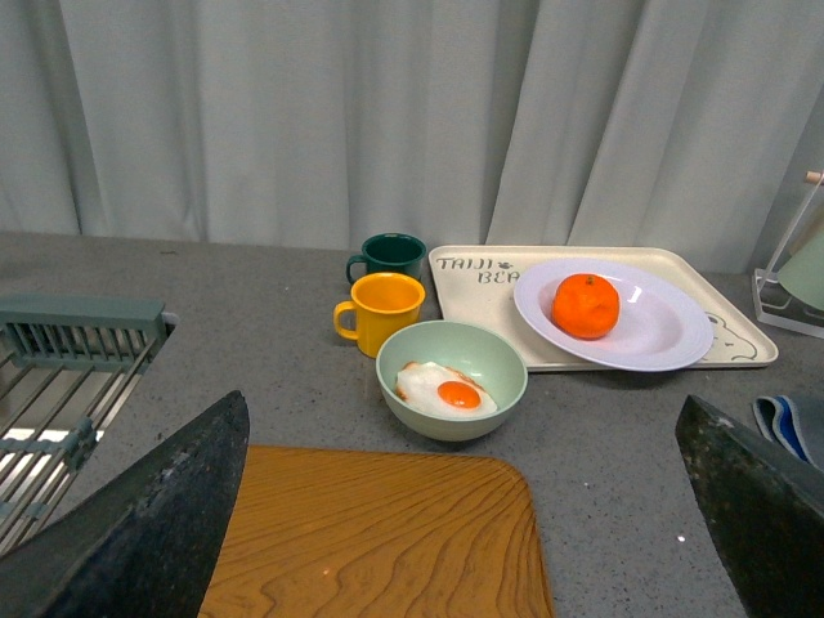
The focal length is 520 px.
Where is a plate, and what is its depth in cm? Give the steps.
Location: (662, 334)
Edge pixels: (516, 282), (709, 346)
Size in pixels = sqrt((709 - 516)^2 + (346 - 282)^2) = 203 px
Physical size ≈ 22.4 cm
Distance = focal length * physical size / size in pixels = 520 * 22.4 / 203 = 57.4 cm
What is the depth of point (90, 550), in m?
0.061
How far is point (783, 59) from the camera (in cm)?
60.1
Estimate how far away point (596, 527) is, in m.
0.389
